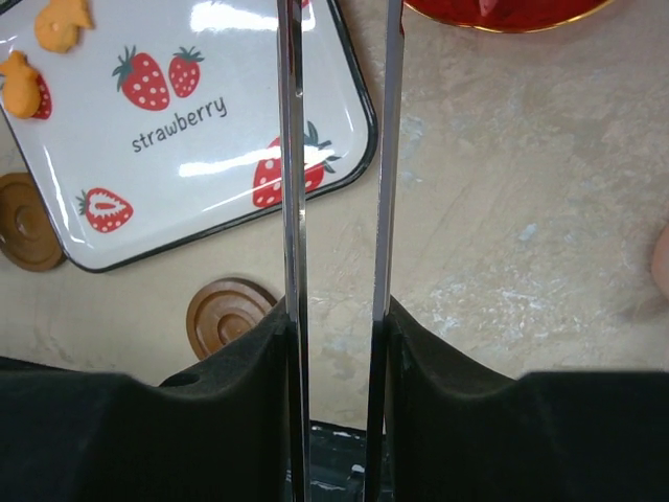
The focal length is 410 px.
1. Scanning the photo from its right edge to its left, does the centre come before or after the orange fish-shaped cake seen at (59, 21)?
before
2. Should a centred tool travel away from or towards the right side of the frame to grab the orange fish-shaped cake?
away from
